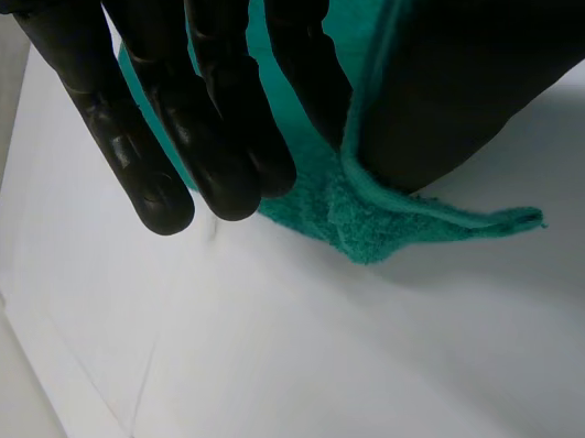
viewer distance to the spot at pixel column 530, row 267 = 15.5 cm
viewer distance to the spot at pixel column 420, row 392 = 17.6 cm
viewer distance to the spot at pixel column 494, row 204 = 16.6 cm
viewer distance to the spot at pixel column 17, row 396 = 42.2 cm
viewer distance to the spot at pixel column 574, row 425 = 14.0 cm
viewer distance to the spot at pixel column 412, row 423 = 17.6 cm
